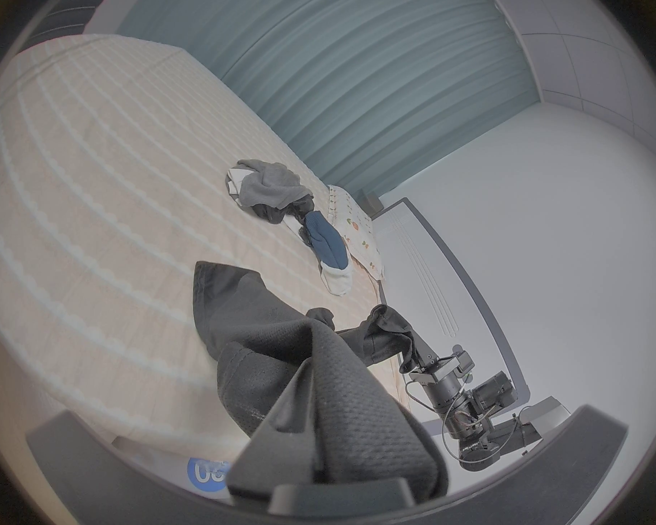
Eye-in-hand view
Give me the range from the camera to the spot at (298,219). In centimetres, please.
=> about 61.5 centimetres
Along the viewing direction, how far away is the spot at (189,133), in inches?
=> about 15.4 inches
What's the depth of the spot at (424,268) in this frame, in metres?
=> about 0.928 metres
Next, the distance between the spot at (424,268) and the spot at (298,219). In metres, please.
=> about 0.706 metres
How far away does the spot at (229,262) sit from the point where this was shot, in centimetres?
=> about 34.0 centimetres
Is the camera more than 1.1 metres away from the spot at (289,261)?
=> no
